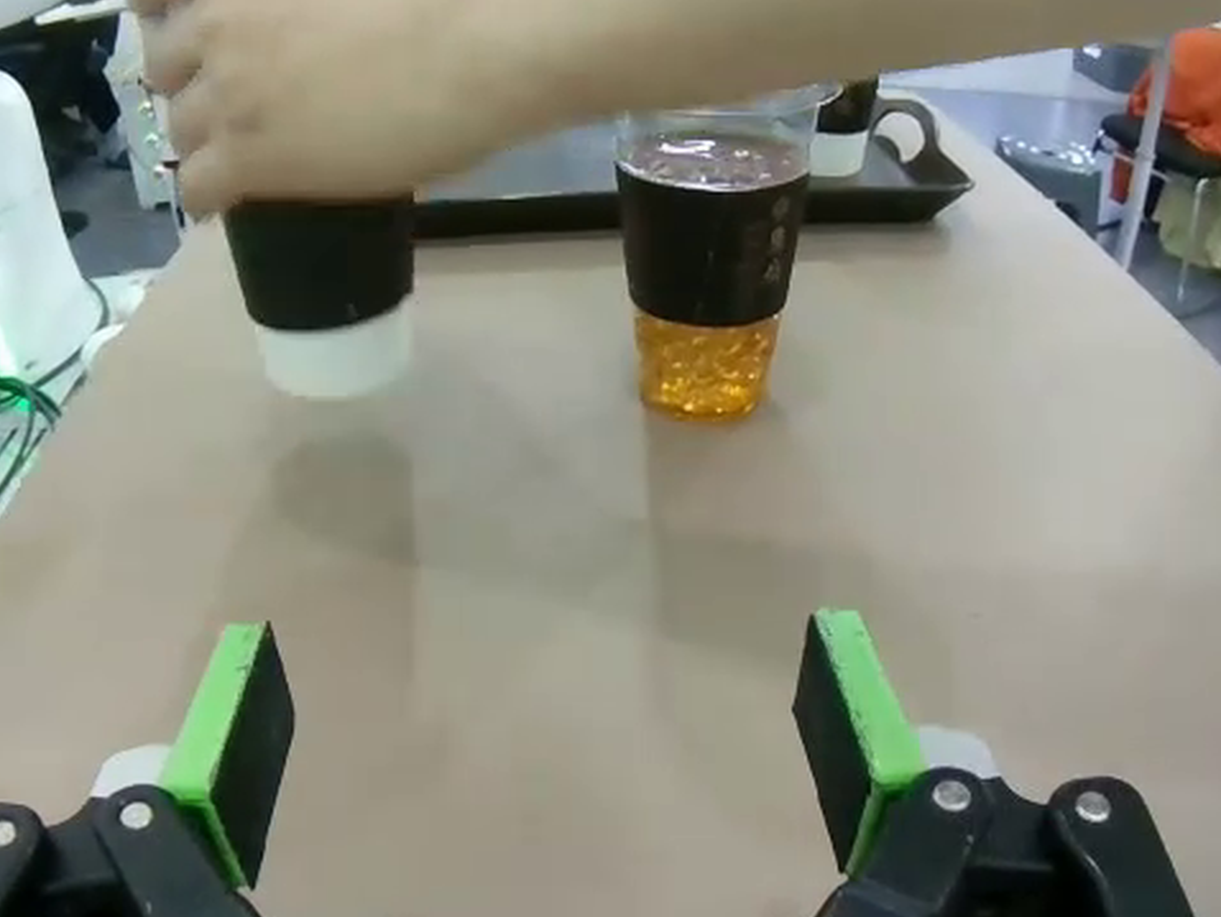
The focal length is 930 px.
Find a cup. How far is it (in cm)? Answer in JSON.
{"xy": [713, 177], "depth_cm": 31.6}
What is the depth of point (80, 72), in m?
3.152
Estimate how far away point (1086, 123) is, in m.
3.567
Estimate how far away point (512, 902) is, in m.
0.211
